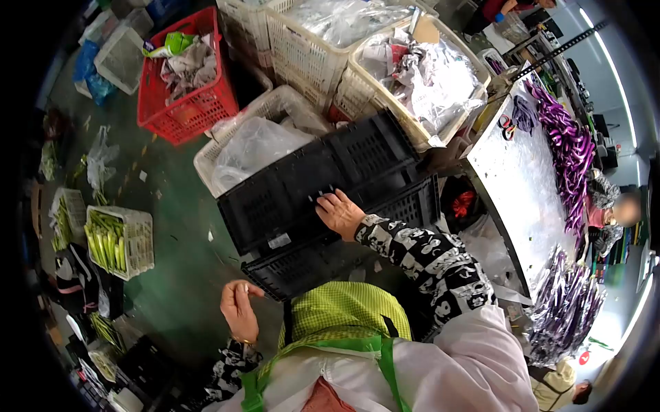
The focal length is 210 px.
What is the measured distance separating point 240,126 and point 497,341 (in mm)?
1164

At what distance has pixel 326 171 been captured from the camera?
57.7cm

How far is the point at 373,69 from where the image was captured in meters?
0.607

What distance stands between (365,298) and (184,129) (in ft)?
3.580

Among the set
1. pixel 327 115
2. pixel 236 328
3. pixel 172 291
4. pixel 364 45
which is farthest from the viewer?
pixel 172 291

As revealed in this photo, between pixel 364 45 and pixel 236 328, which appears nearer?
pixel 236 328

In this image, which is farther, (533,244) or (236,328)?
(533,244)

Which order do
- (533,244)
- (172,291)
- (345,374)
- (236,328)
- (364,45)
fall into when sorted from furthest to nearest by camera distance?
(172,291) → (533,244) → (364,45) → (236,328) → (345,374)

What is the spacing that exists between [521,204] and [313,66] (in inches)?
38.24

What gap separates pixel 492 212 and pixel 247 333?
0.738 meters

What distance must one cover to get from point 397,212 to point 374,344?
40.8 centimetres

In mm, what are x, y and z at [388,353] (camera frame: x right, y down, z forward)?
(56, 180, 207)

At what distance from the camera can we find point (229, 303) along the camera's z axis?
0.309 metres

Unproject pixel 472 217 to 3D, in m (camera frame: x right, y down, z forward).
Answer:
(0.609, 0.053, 0.853)

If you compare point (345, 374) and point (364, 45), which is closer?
point (345, 374)

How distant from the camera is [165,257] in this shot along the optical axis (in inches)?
47.52

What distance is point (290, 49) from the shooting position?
2.226 ft

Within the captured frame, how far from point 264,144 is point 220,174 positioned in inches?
10.84

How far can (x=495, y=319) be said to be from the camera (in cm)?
19.3

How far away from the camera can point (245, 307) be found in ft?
1.022

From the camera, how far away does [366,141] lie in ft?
1.923

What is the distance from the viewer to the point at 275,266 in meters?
0.575

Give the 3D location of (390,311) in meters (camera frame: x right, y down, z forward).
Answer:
(0.158, 0.346, 0.617)
